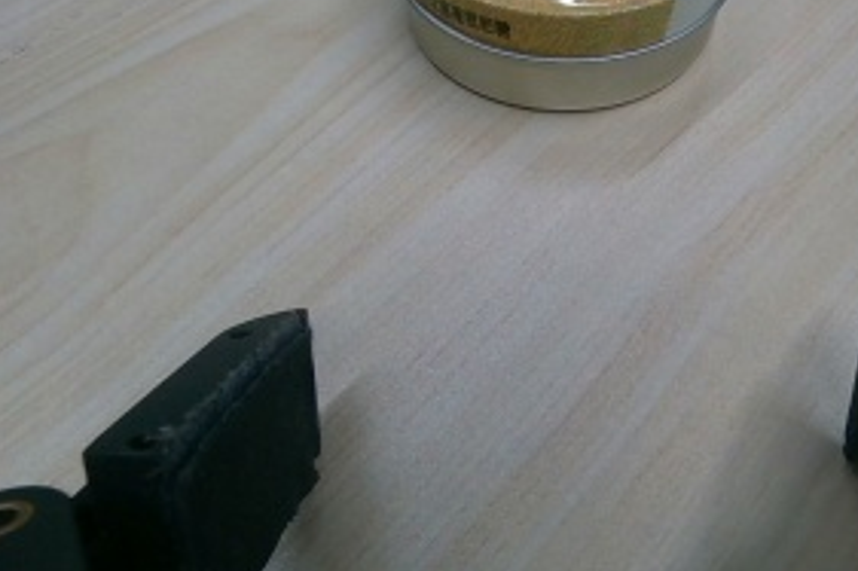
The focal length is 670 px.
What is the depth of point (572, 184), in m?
0.13
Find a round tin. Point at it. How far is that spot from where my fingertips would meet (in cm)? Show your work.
Where the fingertips would meet: pixel (581, 349), depth ~ 11.4 cm
Round tin: pixel (563, 22), depth ~ 11.5 cm
Forward = object depth - fingertip depth = 11.5 - 11.4 = 0.1 cm
Right of the fingertips ~ -0.3 cm
Down from the fingertips ~ -5.7 cm
Total distance = sqrt(forward**2 + right**2 + down**2) = sqrt(0.1**2 + (-0.3)**2 + (-5.7)**2) = 5.7 cm
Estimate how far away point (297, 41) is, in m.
0.14
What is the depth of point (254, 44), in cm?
14.4
